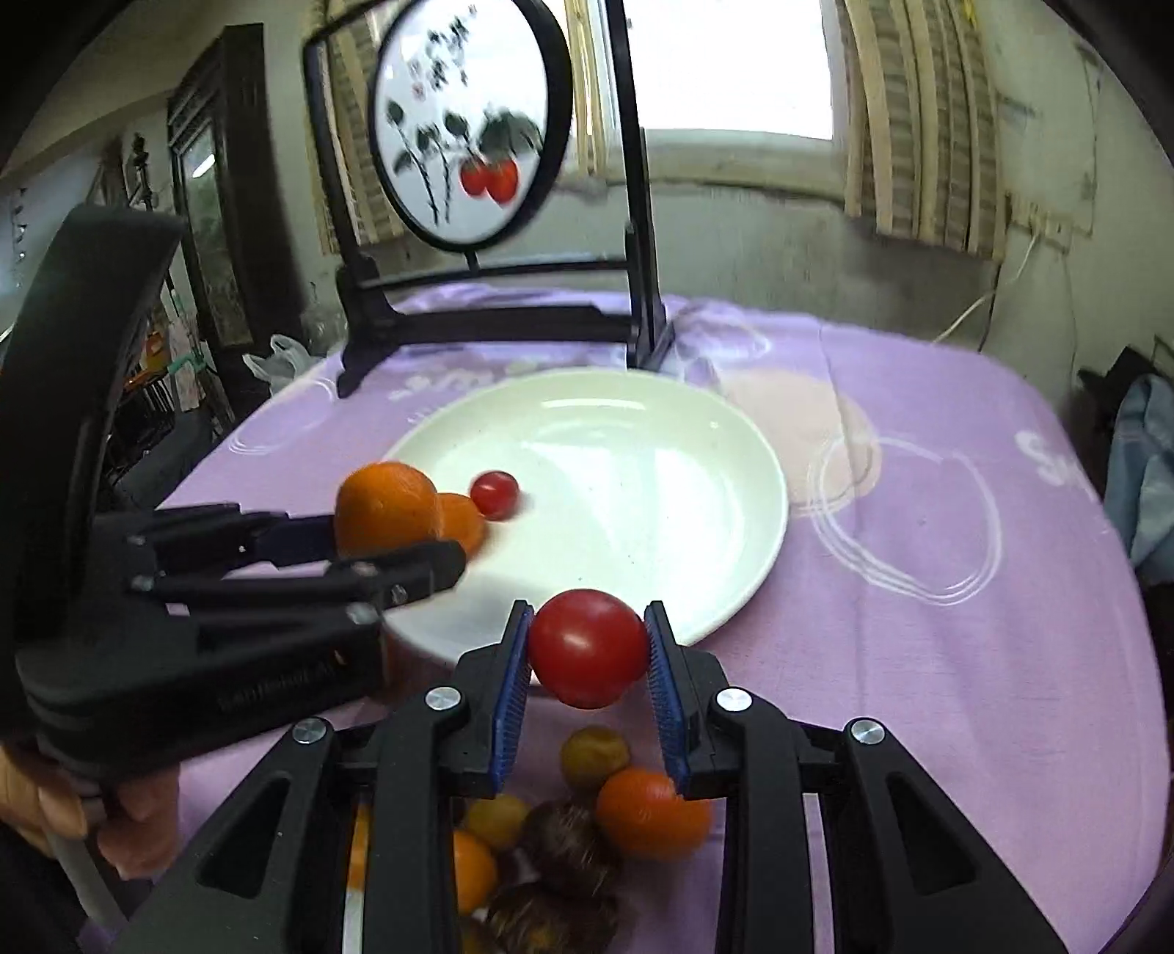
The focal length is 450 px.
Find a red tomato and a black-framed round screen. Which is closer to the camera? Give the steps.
Red tomato: at (589, 646), depth ≈ 10.0 cm
Black-framed round screen: at (470, 125), depth ≈ 27.4 cm
Compare the depths: 10.0 < 27.4
Closer to the camera: red tomato
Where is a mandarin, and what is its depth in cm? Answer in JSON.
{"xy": [650, 815], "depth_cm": 12.4}
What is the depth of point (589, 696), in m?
0.100
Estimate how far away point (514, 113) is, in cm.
24.6
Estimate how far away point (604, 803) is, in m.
0.133
